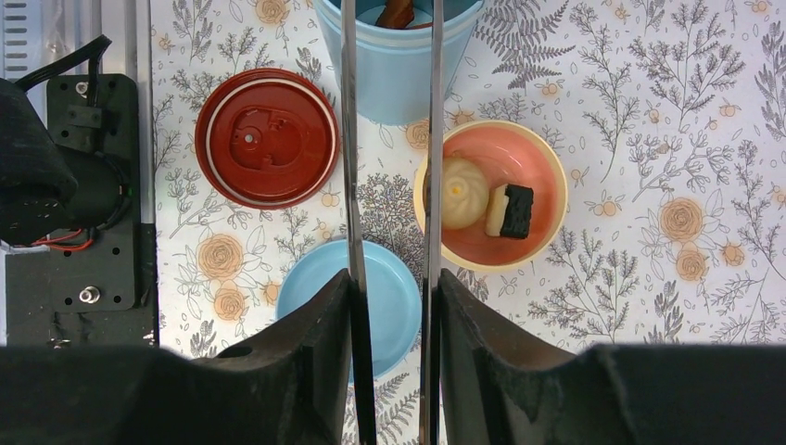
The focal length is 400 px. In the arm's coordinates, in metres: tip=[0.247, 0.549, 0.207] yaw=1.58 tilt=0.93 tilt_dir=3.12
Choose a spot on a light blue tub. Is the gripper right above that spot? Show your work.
Light blue tub: at (394, 50)
Going straight down, the gripper lands at: (390, 261)
Gap right in the image ~ 0.002 m
Gap up in the image ~ 0.115 m
Image right, in the arm's axes = (cos(yaw), sin(yaw)) = (cos(1.58), sin(1.58)) = (-0.009, 1.000)
Image up, in the arm's axes = (-sin(yaw), cos(yaw)) = (-1.000, -0.009)
Move = gap right * image right + gap up * image up = 0.002 * (-0.009, 1.000) + 0.115 * (-1.000, -0.009) = (-0.115, 0.001) m
Target = tip + move = (0.247, 0.549) + (-0.115, 0.001) = (0.132, 0.550) m
Length of the move = sqrt((-0.115)**2 + 0.001**2) = 0.115 m
Lined up (within 0.02 m)? 0.115 >= 0.02, so no
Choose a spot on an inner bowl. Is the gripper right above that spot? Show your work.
Inner bowl: at (514, 158)
Going straight down, the gripper lands at: (390, 261)
Gap right in the image ~ 0.107 m
Gap up in the image ~ 0.086 m
Image right, in the arm's axes = (cos(yaw), sin(yaw)) = (cos(1.58), sin(1.58)) = (-0.009, 1.000)
Image up, in the arm's axes = (-sin(yaw), cos(yaw)) = (-1.000, -0.009)
Move = gap right * image right + gap up * image up = 0.107 * (-0.009, 1.000) + 0.086 * (-1.000, -0.009) = (-0.087, 0.106) m
Target = tip + move = (0.247, 0.549) + (-0.087, 0.106) = (0.160, 0.655) m
Length of the move = sqrt((-0.087)**2 + 0.106**2) = 0.137 m
Lined up (within 0.02 m)? 0.137 >= 0.02, so no
